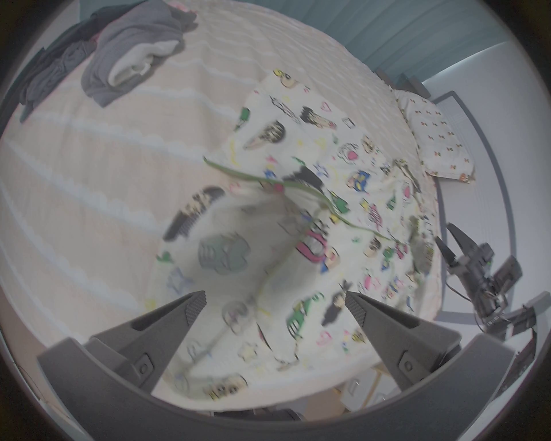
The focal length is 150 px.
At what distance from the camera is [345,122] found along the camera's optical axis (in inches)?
8.85

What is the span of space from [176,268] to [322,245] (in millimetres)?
142

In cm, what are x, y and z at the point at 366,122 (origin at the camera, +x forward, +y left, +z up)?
(28.9, -22.7, 24.2)

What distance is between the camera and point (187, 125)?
0.13 meters

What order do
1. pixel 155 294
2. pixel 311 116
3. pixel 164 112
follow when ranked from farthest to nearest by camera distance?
pixel 311 116 > pixel 164 112 > pixel 155 294

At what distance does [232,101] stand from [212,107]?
0.03m

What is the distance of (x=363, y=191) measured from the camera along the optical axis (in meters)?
0.21

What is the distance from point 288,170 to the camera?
0.15 metres

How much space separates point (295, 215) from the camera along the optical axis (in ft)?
0.53

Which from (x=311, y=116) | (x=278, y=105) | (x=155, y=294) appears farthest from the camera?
(x=311, y=116)

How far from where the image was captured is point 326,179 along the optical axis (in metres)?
0.19

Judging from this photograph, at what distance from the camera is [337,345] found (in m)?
0.16

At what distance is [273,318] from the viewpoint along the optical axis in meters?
0.13

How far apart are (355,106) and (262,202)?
362 millimetres

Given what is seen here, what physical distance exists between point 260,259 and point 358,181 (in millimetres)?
193

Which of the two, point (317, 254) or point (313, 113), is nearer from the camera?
point (317, 254)

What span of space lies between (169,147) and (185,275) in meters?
0.12

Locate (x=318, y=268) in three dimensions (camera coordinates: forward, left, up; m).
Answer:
(0.150, -0.046, -0.051)

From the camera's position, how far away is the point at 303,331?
14.3cm

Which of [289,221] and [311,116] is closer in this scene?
[289,221]

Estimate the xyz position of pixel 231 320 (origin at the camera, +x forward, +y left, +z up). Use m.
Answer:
(0.118, 0.040, -0.093)

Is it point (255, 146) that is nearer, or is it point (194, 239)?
point (194, 239)

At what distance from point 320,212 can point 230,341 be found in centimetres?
16.5
